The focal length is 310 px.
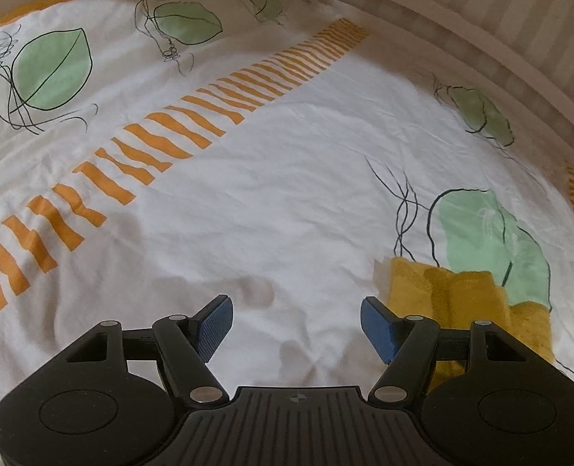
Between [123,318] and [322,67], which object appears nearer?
[123,318]

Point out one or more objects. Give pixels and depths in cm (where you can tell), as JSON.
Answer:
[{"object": "sheet", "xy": [259, 186], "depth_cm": 31.2}, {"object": "knit", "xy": [447, 295]}]

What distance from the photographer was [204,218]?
0.875 feet

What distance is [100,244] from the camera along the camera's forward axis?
221 mm

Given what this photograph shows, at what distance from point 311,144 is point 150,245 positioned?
9.35 inches

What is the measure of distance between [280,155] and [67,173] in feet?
0.77

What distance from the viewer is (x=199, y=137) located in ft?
1.09

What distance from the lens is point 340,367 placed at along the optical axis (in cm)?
21.7

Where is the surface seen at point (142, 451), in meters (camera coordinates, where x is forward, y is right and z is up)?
(0.044, -0.028, -0.041)

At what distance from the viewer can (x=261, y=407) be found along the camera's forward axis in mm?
59

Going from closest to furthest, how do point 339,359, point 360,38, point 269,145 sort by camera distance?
1. point 339,359
2. point 269,145
3. point 360,38

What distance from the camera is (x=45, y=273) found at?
0.18 m

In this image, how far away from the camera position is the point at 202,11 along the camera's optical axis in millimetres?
471

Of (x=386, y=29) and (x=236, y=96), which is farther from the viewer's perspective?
(x=386, y=29)

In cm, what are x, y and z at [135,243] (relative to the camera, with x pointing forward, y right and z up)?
(23.1, -12.1, -0.9)

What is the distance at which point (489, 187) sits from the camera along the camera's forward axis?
1.526 ft

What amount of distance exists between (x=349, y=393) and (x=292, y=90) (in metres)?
0.48

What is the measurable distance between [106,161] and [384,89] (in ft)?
1.75
